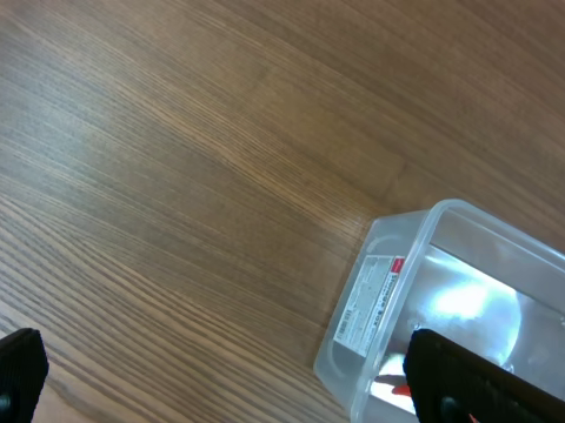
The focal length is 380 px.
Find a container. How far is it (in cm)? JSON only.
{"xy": [457, 276], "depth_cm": 38.2}
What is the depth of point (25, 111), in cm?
31.6
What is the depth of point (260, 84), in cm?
35.4
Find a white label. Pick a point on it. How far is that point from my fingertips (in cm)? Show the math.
Where the fingertips would meet: at (224, 347), depth: about 9.5 cm
White label: at (378, 272), depth: about 30.6 cm
Forward = object depth - fingertip depth = 30.6 - 9.5 = 21.1 cm
Right of the fingertips: about 12.1 cm
Down from the fingertips: about 1.4 cm
Distance = sqrt(forward^2 + right^2 + down^2) = sqrt(21.1^2 + 12.1^2 + 1.4^2) = 24.4 cm
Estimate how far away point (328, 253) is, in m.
0.358
